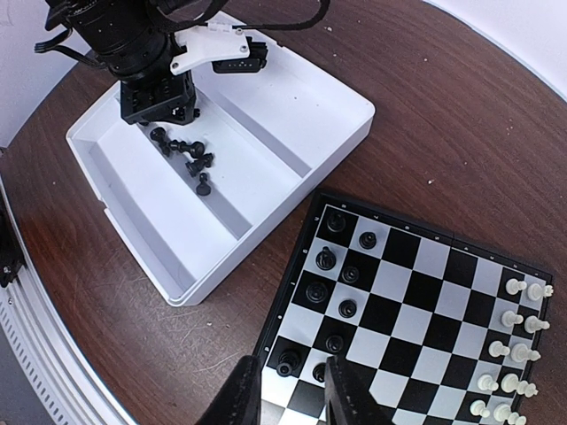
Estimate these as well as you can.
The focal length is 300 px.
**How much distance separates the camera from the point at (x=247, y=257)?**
28.9 centimetres

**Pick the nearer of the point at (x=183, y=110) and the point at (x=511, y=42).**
the point at (x=183, y=110)

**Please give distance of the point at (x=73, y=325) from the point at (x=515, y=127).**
60.8 centimetres

